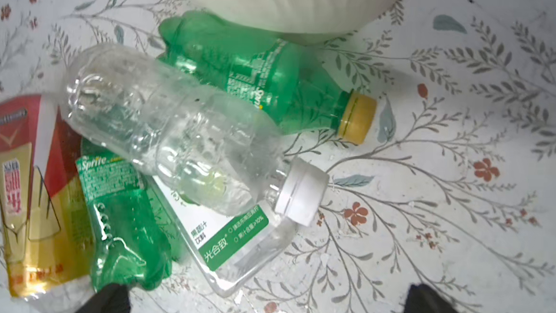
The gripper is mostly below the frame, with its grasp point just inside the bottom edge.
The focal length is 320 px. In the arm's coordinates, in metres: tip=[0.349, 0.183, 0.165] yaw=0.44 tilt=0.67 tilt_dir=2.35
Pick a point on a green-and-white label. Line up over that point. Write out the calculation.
Green-and-white label: at (237, 240)
Going straight down, the gripper lands at: (318, 224)
Offset right in the picture: about -0.049 m
Offset up in the picture: about -0.006 m
Picture right, in the arm's axes = (cos(yaw), sin(yaw)) = (cos(0.44), sin(0.44)) = (0.905, 0.426)
Picture up, in the arm's axes = (-sin(yaw), cos(yaw)) = (-0.426, 0.905)
Move = offset right * picture right + offset up * picture up = -0.049 * (0.905, 0.426) + (-0.006) * (-0.426, 0.905) = (-0.042, -0.026) m
New position = tip + move = (0.349, 0.183) + (-0.042, -0.026) = (0.307, 0.157) m
Length of the move = sqrt((-0.042)^2 + (-0.026)^2) = 0.049 m
Lined up before moving (within 0.02 m)? 0.049 >= 0.02, so no
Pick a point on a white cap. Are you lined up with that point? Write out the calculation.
White cap: at (302, 191)
Going straight down, the gripper lands at: (318, 224)
Offset right in the picture: about 0.001 m
Offset up in the picture: about 0.026 m
Picture right, in the arm's axes = (cos(yaw), sin(yaw)) = (cos(0.44), sin(0.44)) = (0.905, 0.426)
Picture up, in the arm's axes = (-sin(yaw), cos(yaw)) = (-0.426, 0.905)
Move = offset right * picture right + offset up * picture up = 0.001 * (0.905, 0.426) + 0.026 * (-0.426, 0.905) = (-0.010, 0.024) m
New position = tip + move = (0.349, 0.183) + (-0.010, 0.024) = (0.339, 0.207) m
Length of the move = sqrt((-0.010)^2 + 0.024^2) = 0.026 m
Lined up (within 0.02 m)? 0.026 >= 0.02, so no
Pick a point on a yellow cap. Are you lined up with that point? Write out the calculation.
Yellow cap: at (358, 118)
Going straight down, the gripper lands at: (318, 224)
Offset right in the picture: about 0.031 m
Offset up in the picture: about 0.066 m
Picture right, in the arm's axes = (cos(yaw), sin(yaw)) = (cos(0.44), sin(0.44)) = (0.905, 0.426)
Picture up, in the arm's axes = (-sin(yaw), cos(yaw)) = (-0.426, 0.905)
Move = offset right * picture right + offset up * picture up = 0.031 * (0.905, 0.426) + 0.066 * (-0.426, 0.905) = (0.000, 0.073) m
New position = tip + move = (0.349, 0.183) + (0.000, 0.073) = (0.349, 0.256) m
Length of the move = sqrt(0.000^2 + 0.073^2) = 0.073 m
Lined up (within 0.02 m)? 0.073 >= 0.02, so no
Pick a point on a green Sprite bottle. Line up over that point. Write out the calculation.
Green Sprite bottle: at (123, 226)
Going straight down, the gripper lands at: (318, 224)
Offset right in the picture: about -0.129 m
Offset up in the picture: about 0.002 m
Picture right, in the arm's axes = (cos(yaw), sin(yaw)) = (cos(0.44), sin(0.44)) = (0.905, 0.426)
Picture up, in the arm's axes = (-sin(yaw), cos(yaw)) = (-0.426, 0.905)
Move = offset right * picture right + offset up * picture up = -0.129 * (0.905, 0.426) + 0.002 * (-0.426, 0.905) = (-0.118, -0.053) m
New position = tip + move = (0.349, 0.183) + (-0.118, -0.053) = (0.231, 0.130) m
Length of the move = sqrt((-0.118)^2 + (-0.053)^2) = 0.129 m
Lined up before moving (within 0.02 m)? 0.129 >= 0.02, so no
